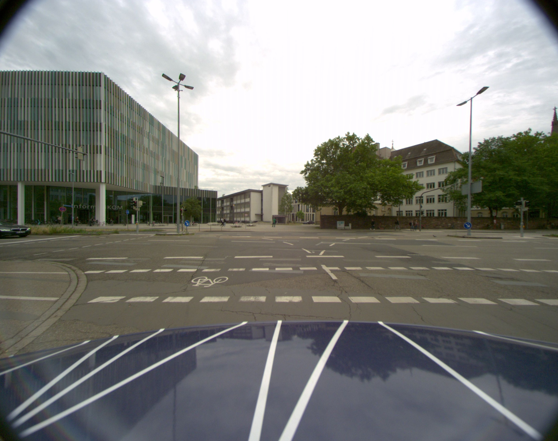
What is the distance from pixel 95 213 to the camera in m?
44.1

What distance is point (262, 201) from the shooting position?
220 feet

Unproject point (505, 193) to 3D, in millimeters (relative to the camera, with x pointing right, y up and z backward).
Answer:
(38324, 5010, -33267)

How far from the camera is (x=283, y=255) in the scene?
8.54m

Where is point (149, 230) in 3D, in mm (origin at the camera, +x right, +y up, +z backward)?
(-18138, -1087, -27215)

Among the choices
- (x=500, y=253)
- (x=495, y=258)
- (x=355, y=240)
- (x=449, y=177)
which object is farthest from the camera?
(x=449, y=177)

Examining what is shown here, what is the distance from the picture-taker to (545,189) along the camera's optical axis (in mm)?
37111

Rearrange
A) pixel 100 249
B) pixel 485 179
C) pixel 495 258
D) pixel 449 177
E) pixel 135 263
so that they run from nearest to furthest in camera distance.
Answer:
pixel 135 263
pixel 495 258
pixel 100 249
pixel 485 179
pixel 449 177

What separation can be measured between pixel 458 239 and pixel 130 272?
19.6 m

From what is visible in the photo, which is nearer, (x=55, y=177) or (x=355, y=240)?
(x=355, y=240)

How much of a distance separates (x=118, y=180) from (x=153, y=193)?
442 inches

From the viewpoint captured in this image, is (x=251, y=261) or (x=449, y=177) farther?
(x=449, y=177)

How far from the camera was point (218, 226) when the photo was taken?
36183mm

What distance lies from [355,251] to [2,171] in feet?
198

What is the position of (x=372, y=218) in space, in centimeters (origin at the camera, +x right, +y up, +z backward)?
(1515, 72, -3195)

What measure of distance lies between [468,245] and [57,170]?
189 feet

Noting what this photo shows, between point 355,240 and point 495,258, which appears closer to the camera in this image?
point 495,258

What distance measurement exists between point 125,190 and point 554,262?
59.9 m

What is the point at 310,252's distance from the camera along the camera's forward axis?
9224 mm

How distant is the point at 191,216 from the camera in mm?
37740

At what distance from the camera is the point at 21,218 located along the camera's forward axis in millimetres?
35968

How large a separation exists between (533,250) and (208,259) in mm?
16081

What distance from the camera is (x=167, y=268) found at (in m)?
6.68
